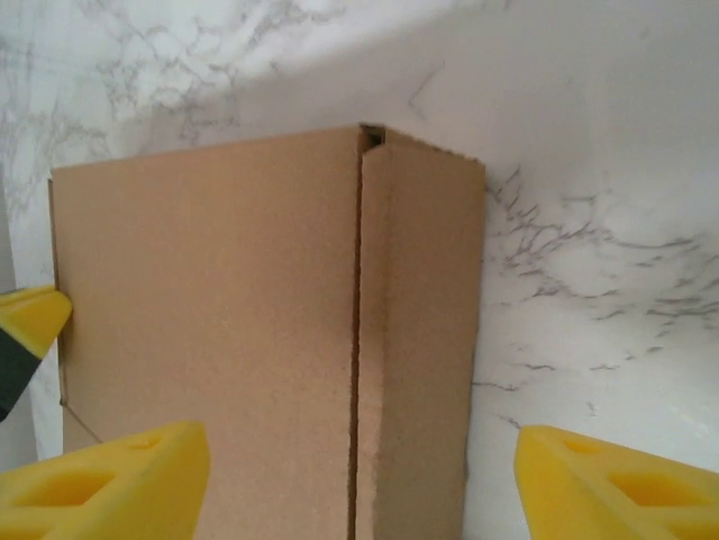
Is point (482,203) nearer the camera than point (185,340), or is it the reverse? Point (482,203).
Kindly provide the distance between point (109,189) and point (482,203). 18.0 cm.
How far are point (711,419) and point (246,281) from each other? 12.9 cm.
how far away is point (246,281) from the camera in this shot 13.9 cm.
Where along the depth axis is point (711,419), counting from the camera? 10.6 cm.
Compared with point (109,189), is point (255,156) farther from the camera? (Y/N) N.
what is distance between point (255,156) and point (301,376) 6.5 cm.
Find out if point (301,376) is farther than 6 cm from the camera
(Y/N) Y.
